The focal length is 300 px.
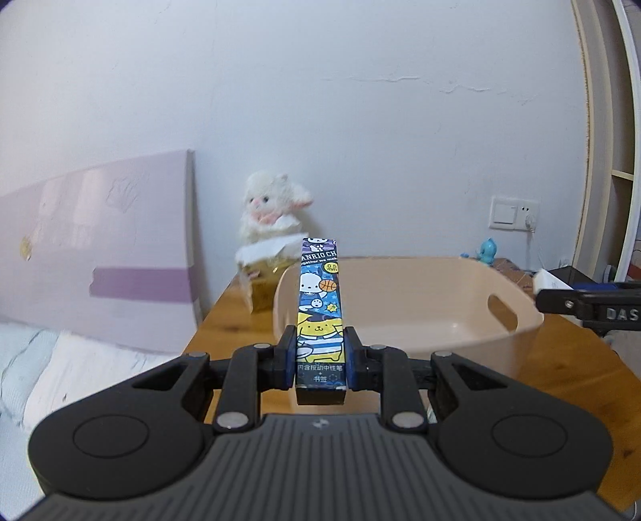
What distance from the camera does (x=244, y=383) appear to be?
0.08 meters

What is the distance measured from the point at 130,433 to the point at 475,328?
46.8 centimetres

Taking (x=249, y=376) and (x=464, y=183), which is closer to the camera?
(x=249, y=376)

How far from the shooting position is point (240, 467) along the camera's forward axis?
0.147 feet

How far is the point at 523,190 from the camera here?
69.2 cm

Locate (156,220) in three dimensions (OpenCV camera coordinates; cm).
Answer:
(-41.9, -10.7, 67.9)

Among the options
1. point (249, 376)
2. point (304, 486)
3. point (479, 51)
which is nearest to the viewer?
point (304, 486)

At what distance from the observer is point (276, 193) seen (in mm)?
628

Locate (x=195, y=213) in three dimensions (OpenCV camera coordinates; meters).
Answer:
(-0.335, -0.131, 0.746)

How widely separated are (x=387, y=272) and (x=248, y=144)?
0.48 metres

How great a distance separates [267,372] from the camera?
0.10 m

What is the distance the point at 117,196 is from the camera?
0.67 metres

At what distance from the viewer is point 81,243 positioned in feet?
2.29

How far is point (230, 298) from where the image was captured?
0.57 m

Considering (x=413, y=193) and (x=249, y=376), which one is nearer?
(x=249, y=376)

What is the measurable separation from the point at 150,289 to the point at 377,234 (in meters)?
0.62

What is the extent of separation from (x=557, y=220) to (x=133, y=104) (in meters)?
1.31
